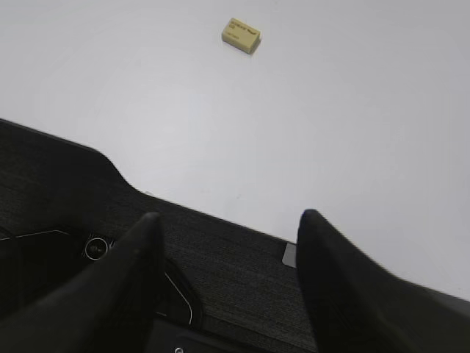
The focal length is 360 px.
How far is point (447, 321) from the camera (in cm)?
6.4
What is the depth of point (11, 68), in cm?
34.2
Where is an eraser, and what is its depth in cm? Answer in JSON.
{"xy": [239, 34], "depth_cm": 34.7}
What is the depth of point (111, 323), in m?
0.071
